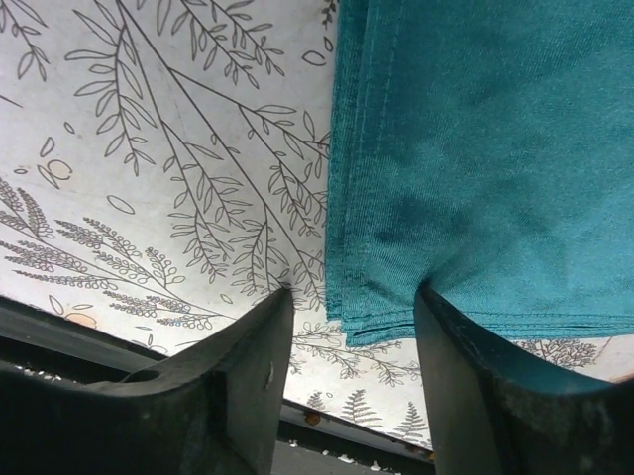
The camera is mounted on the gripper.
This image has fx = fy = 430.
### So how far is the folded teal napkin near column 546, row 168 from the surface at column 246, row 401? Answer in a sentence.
The surface at column 246, row 401 lies at a distance from the folded teal napkin near column 546, row 168 of about 9.7 centimeters.

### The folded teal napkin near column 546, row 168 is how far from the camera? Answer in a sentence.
The distance from the camera to the folded teal napkin near column 546, row 168 is 11.3 centimeters.

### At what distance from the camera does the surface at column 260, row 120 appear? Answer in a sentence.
Seen from the camera, the surface at column 260, row 120 lies at a depth of 10.7 centimeters.

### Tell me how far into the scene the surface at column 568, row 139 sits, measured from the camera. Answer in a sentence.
The camera is separated from the surface at column 568, row 139 by 10.7 centimeters.

